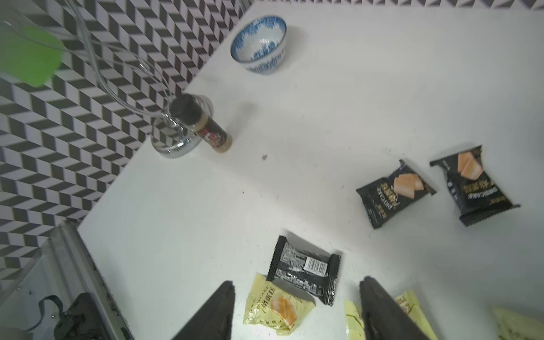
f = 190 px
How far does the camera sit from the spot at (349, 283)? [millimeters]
233 mm

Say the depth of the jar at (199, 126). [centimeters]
32.6 cm

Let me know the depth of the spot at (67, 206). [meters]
0.433 m

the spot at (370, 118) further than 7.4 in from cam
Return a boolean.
True

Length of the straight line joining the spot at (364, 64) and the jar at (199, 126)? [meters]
0.317 m

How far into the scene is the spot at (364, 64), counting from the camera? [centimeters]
35.3 cm

